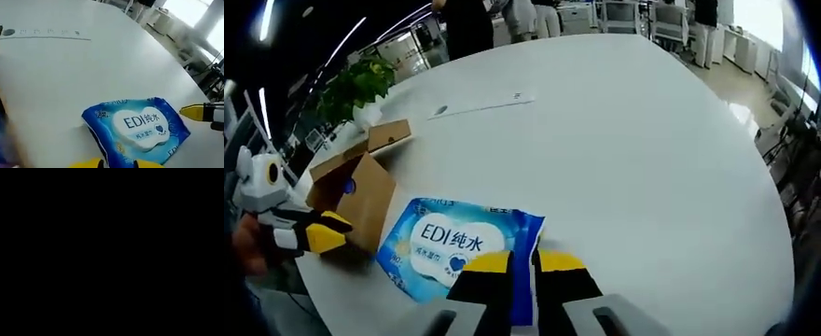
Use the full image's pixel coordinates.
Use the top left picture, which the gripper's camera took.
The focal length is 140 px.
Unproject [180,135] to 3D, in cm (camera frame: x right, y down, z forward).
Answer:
(12.2, 9.1, 22.0)

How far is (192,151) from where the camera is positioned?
0.259 m

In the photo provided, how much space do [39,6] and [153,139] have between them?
24.47 inches

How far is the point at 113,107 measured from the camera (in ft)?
0.686

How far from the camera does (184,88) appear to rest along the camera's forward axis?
18.26 inches

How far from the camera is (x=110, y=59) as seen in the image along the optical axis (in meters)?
0.376

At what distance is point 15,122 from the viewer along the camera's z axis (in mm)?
162

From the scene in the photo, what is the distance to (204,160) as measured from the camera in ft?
0.820

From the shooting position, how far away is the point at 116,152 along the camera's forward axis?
0.497 ft

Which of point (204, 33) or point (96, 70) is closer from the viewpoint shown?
point (96, 70)

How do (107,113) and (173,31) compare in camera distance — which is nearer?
(107,113)

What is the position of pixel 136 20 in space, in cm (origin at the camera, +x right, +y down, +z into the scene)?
(57.6, -153.3, 310.6)

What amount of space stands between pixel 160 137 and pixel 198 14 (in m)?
4.596

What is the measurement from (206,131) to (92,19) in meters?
0.593

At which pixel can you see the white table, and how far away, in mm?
[65,68], 281 mm

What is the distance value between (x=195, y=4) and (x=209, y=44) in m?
1.360

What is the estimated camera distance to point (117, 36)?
0.519m

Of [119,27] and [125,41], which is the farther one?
[119,27]
